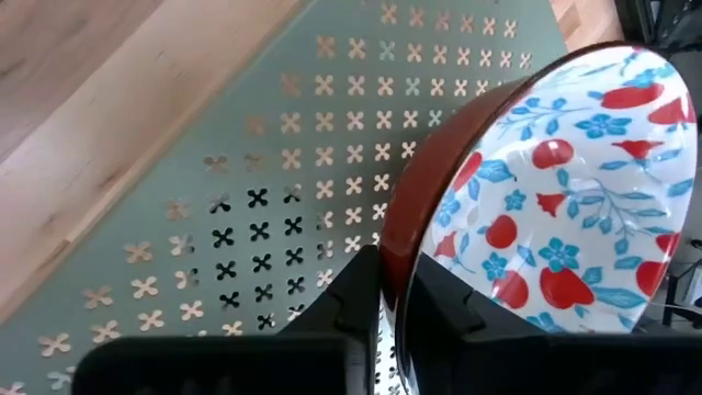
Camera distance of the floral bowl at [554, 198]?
0.138 meters.
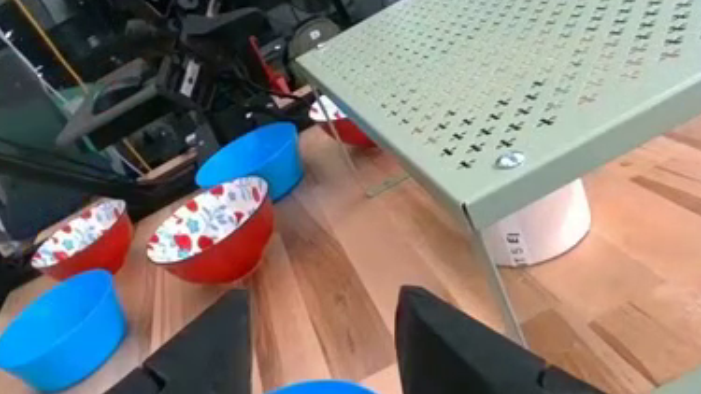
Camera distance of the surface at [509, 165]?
0.210 meters.
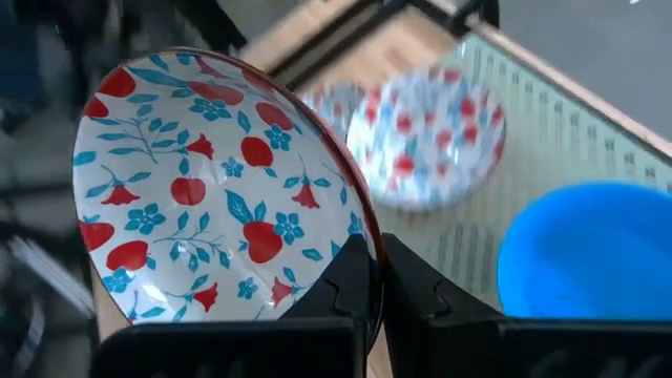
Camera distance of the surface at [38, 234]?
0.554 meters.
